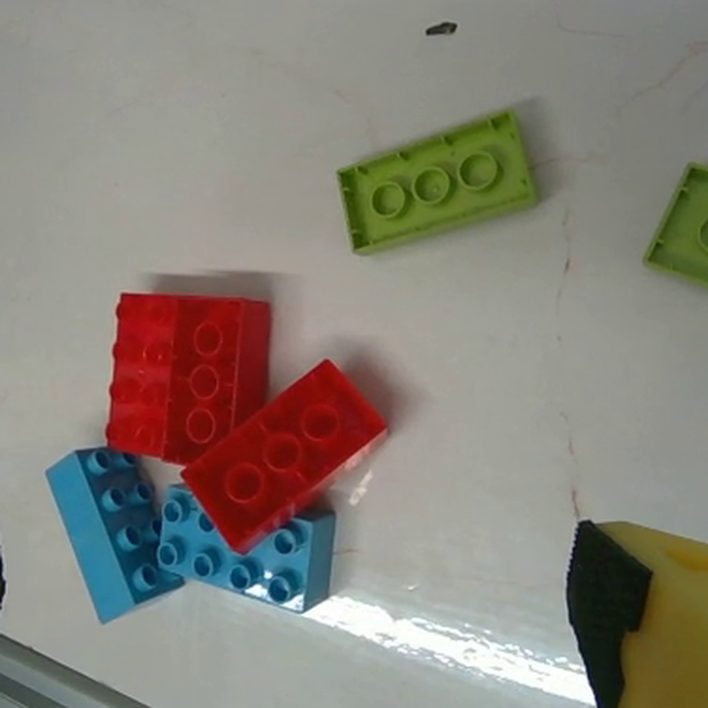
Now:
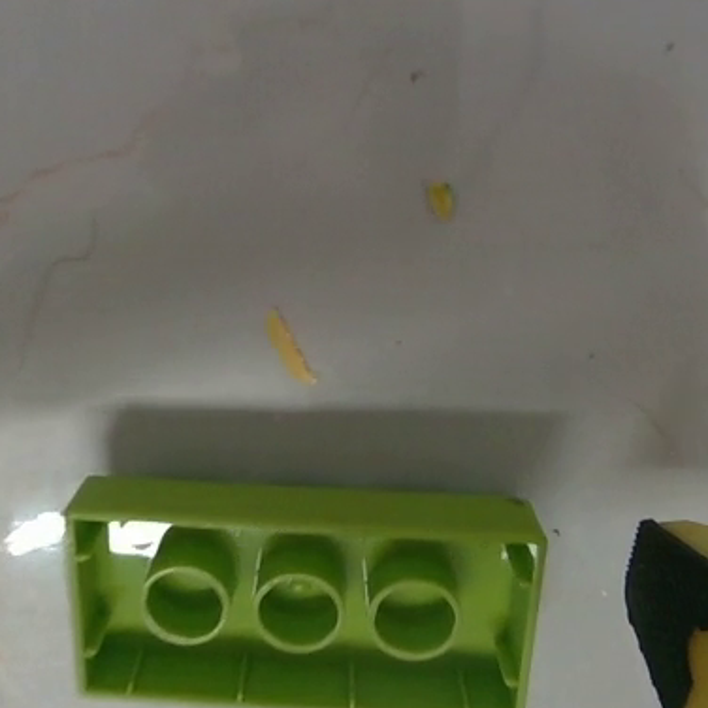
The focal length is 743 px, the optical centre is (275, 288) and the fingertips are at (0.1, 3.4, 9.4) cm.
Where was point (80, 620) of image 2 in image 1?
[665, 221]
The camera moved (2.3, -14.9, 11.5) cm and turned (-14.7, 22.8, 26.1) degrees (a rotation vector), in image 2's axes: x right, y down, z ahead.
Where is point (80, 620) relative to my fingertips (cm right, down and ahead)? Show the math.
In image 1: (665, 221)
Lens distortion: small
Without the rotation = (665, 221) rotated by (14.7, -22.8, -26.1) degrees = (255, -57)
Disparity in y = -57 - 620 = -677 px
Pixels from centre = -57 - 288 = -345 px
Depth = (focal length · move down - pixels from centre · move ahead) / disparity = (743 · (-14.9) - (-345) · 11.5) / (-677) = (-11070.7 - (-3967.5)) / (-677) = -7103.2 / (-677) = 10.5 cm
Right of the camera = (x - centre x) · depth / focal length = (80 - 275) · 10.5 / 743 = -2.8 cm
Down from the camera = (y - centre y) · depth / focal length = (620 - 288) · 10.5 / 743 = 4.7 cm
Offset = (right, down, depth) - fingertips = (-2.8, 4.7, 10.5) - (0.1, 3.4, 9.4) = (-2.9, 1.3, 1.1) cm
Between the fingers? maybe
